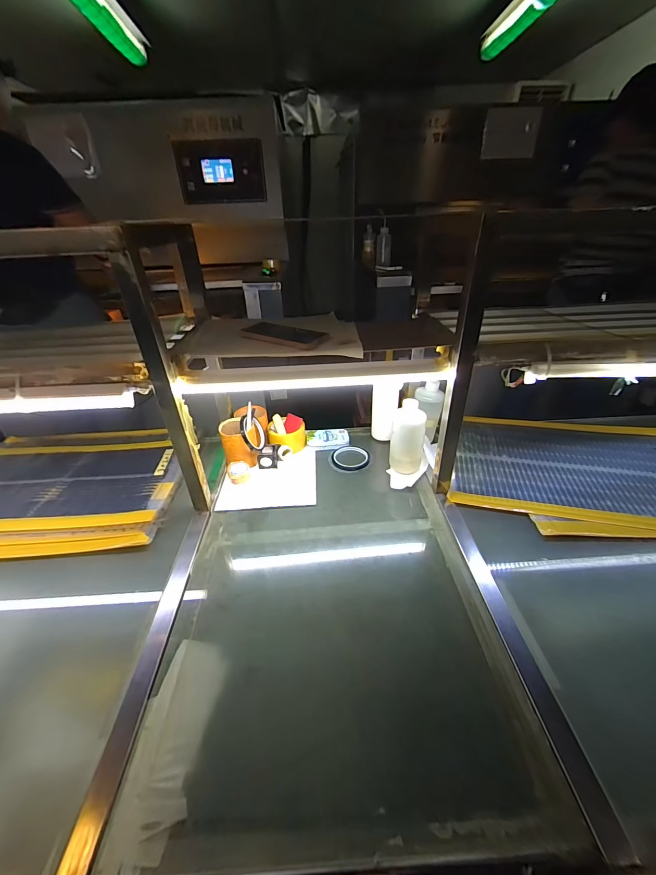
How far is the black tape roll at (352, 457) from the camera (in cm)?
82.5
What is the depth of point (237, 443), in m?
0.77
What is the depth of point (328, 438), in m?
0.88
